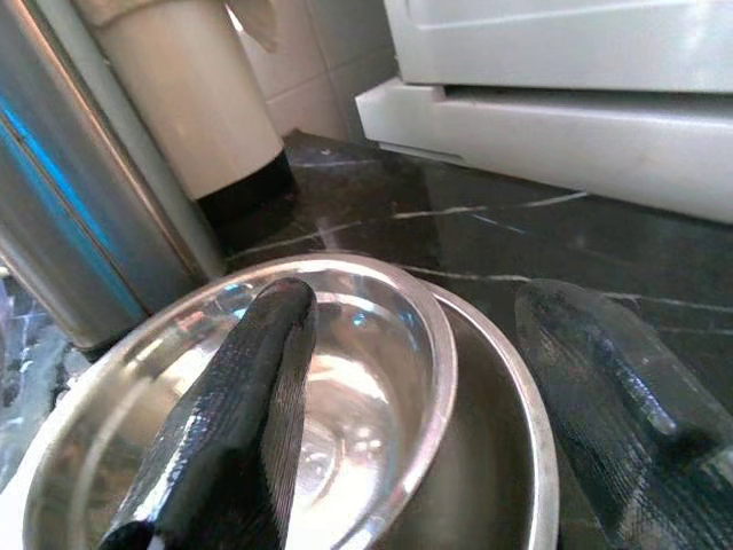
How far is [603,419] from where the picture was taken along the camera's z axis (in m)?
0.068

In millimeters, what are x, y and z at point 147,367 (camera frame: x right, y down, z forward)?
(-88, 38, 181)

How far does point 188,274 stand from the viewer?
28.9cm

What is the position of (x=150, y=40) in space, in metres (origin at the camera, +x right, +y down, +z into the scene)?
(-0.155, -0.165, 0.323)

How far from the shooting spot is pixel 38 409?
26.2 centimetres

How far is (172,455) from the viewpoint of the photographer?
2.23 inches

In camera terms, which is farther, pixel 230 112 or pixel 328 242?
pixel 230 112

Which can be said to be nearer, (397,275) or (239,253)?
(397,275)

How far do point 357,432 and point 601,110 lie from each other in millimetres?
259

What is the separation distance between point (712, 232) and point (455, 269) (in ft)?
0.422

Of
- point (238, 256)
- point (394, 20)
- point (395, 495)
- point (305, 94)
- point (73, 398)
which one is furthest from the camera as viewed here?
point (305, 94)

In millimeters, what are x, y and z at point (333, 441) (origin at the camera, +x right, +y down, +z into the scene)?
(-13, 65, 174)

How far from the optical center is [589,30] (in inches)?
10.92

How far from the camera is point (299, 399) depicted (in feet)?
0.265

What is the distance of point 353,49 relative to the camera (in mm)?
590

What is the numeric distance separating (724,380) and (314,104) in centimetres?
52.6

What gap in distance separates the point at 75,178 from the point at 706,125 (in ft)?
1.121

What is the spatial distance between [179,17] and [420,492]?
36.0 centimetres

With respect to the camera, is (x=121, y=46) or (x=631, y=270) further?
(x=121, y=46)

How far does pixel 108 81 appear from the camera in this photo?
23.5cm

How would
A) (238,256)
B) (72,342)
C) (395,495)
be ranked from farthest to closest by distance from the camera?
(238,256) → (72,342) → (395,495)

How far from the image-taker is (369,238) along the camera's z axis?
1.035 feet

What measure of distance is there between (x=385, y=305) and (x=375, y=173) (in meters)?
0.248
